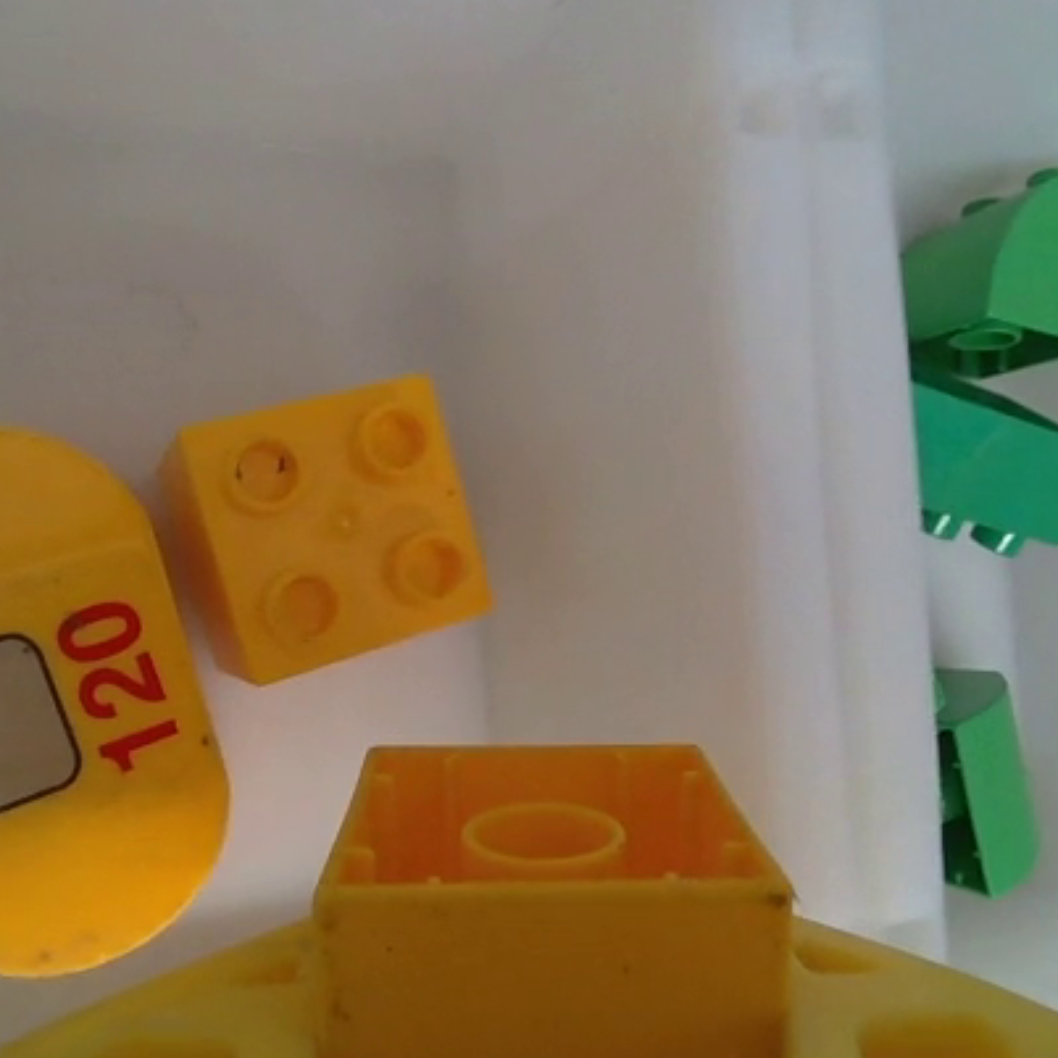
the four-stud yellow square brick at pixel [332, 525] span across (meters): 0.035
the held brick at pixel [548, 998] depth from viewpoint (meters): 0.065
